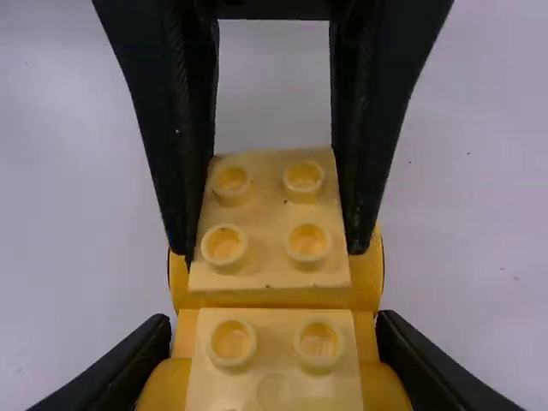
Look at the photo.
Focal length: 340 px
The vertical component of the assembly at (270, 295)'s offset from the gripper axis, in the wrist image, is 1.1 inches up.
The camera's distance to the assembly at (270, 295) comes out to 2.6 inches.
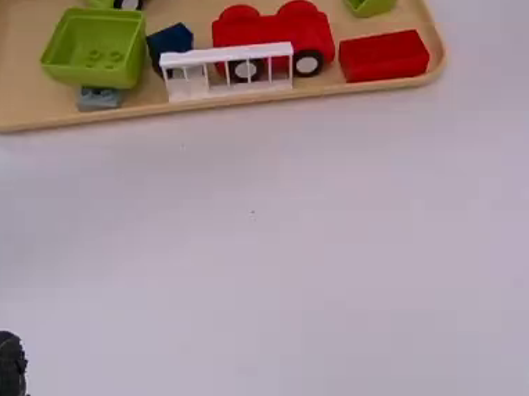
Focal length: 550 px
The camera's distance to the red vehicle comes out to 16.9 inches.
